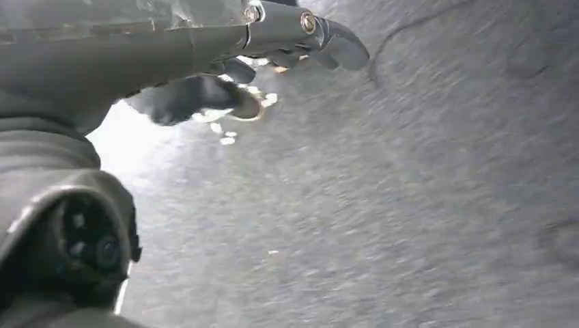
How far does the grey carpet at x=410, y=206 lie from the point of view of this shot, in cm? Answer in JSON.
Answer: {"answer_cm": 56.9}
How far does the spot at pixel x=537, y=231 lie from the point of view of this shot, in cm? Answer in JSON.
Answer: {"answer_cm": 44.6}
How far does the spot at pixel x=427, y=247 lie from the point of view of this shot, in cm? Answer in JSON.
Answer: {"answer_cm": 52.4}
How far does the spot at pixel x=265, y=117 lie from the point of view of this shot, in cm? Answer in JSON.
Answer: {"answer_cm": 90.0}
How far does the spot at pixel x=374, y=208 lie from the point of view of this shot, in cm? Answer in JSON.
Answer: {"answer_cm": 60.7}
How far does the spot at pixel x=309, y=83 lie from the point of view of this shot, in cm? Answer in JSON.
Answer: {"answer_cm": 85.4}
